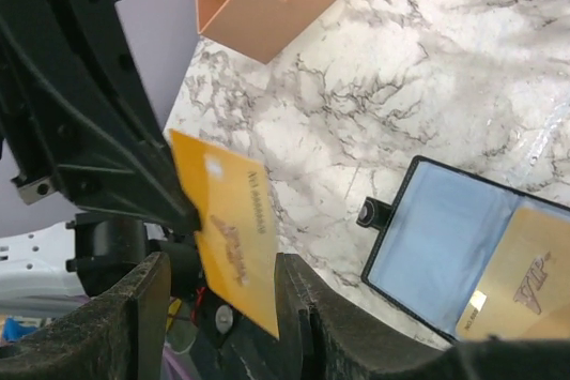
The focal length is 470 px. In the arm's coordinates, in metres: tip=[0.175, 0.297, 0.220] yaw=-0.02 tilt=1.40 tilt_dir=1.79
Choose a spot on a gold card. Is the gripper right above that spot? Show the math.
Gold card: pixel (552, 266)
Spot straight below the gripper: (511, 317)
Offset right in the image ≈ 0.028 m
Offset up in the image ≈ 0.023 m
Image right, in the arm's axes = (cos(yaw), sin(yaw)) = (cos(-0.02), sin(-0.02)) = (1.000, -0.020)
Image up, in the arm's axes = (-sin(yaw), cos(yaw)) = (0.020, 1.000)
Move = offset right · image right + offset up · image up = 0.028 · (1.000, -0.020) + 0.023 · (0.020, 1.000) = (0.028, 0.022) m
Target = tip + move = (0.175, 0.297) + (0.028, 0.022) = (0.203, 0.319) m
Length of the move = √(0.028² + 0.022²) = 0.036 m
Lined up (within 0.02 m)? 0.036 ≥ 0.02, so no
